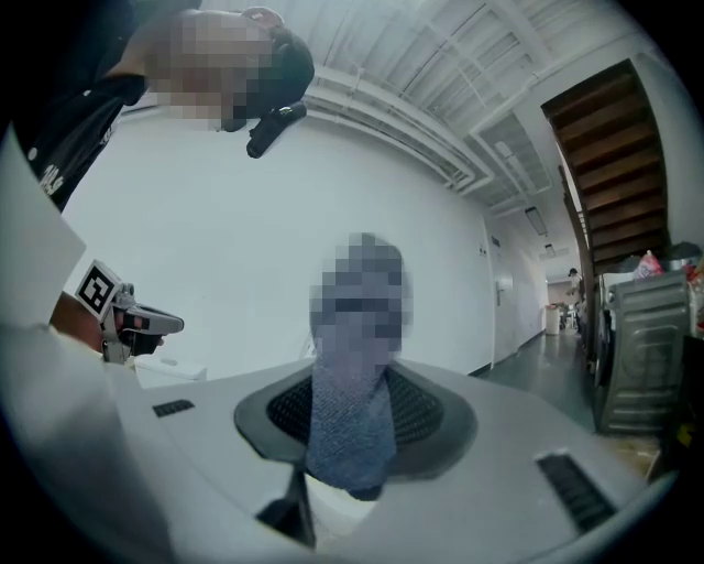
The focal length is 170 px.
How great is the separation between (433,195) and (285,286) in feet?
5.419

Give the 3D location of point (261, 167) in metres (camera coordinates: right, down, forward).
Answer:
(-0.641, -0.730, 0.877)

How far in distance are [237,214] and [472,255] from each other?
2.194 meters

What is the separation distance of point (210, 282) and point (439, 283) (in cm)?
160.8

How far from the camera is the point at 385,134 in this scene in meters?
1.144

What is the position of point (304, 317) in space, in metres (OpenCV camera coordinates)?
(-0.297, 0.215, 0.866)

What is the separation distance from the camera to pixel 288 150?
97.1cm

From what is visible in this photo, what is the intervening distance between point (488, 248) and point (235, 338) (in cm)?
278.2

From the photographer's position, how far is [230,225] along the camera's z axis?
2.512ft

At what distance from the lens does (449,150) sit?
122.7 cm

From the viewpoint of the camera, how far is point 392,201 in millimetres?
1274

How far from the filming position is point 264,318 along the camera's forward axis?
779 mm

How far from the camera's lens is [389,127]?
4.217 feet

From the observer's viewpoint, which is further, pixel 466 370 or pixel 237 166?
pixel 466 370

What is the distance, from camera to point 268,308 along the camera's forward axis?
797mm

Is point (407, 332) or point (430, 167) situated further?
point (430, 167)

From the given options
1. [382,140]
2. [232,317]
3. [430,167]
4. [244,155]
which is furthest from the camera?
[430,167]
